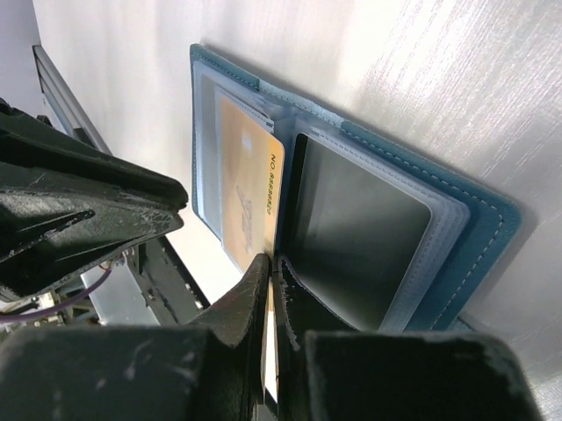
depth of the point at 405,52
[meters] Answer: 0.094m.
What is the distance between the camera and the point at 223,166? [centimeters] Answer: 16.4cm.
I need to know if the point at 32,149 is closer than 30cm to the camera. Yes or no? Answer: Yes.
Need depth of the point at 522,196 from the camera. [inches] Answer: 3.2in.
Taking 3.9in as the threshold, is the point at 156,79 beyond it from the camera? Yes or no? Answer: Yes.
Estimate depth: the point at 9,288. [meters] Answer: 0.146m.
